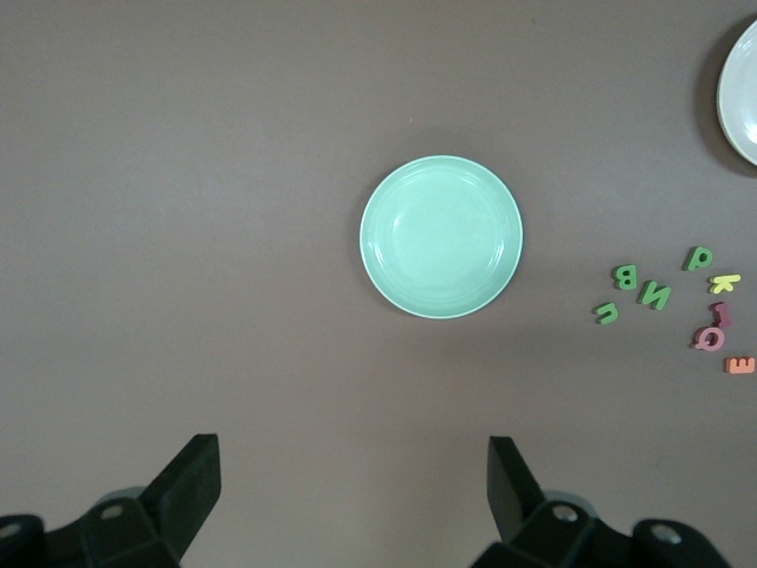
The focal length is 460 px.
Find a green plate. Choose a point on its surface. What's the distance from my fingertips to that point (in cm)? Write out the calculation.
Where the fingertips would meet: pixel (353, 462), depth ~ 16.4 cm
Green plate: pixel (440, 227), depth ~ 58.3 cm
Ahead = object depth - fingertip depth = 58.3 - 16.4 = 41.9 cm
Right of the fingertips ~ 8.4 cm
Down from the fingertips ~ -14.0 cm
Distance = sqrt(ahead**2 + right**2 + down**2) = sqrt(41.9**2 + 8.4**2 + (-14.0)**2) = 45.0 cm
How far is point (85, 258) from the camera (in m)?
0.598
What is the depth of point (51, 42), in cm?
56.1
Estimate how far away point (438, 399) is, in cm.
62.0
